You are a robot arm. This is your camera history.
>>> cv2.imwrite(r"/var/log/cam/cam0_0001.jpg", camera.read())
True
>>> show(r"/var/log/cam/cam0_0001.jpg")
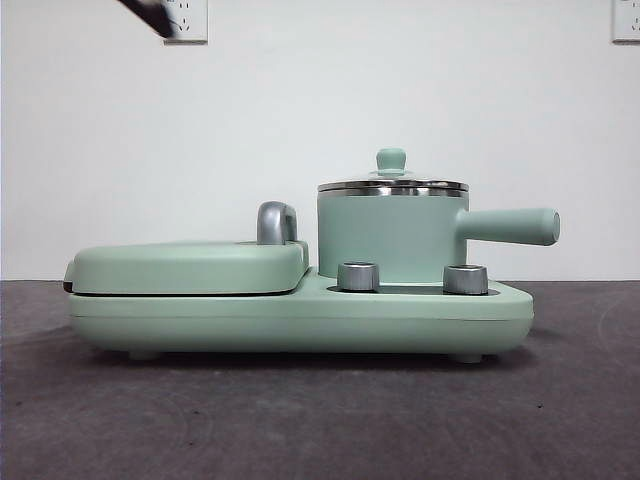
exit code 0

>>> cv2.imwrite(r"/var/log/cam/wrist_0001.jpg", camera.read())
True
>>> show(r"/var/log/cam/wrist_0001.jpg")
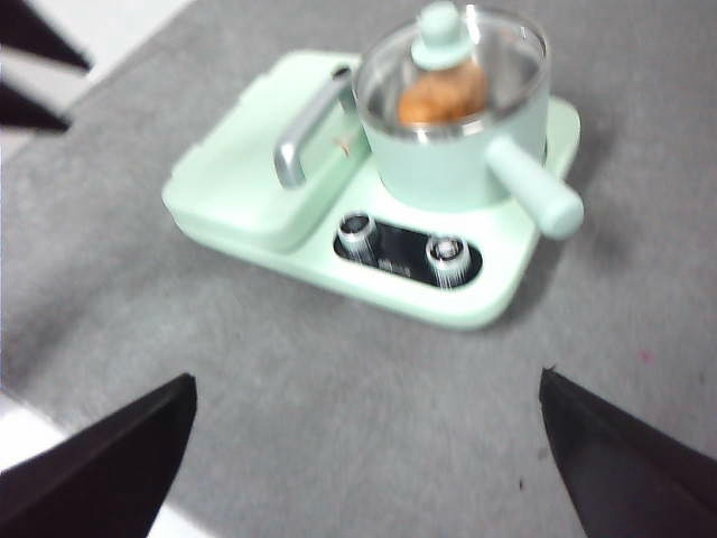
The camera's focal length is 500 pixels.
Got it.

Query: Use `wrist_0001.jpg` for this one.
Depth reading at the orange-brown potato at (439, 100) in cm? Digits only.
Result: 40.1
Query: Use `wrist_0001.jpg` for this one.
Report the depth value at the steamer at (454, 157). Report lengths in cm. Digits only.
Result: 38.3
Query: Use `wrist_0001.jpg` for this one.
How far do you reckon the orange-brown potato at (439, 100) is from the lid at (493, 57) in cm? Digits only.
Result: 6.7
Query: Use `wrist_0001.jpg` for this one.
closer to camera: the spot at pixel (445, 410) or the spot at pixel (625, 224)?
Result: spot at pixel (445, 410)
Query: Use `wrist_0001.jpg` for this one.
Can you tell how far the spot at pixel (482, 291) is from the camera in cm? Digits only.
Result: 38.2
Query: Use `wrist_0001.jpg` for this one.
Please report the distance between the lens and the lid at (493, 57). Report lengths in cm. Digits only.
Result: 42.3
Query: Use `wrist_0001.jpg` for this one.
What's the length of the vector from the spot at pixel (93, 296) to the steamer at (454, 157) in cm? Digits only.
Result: 42.9
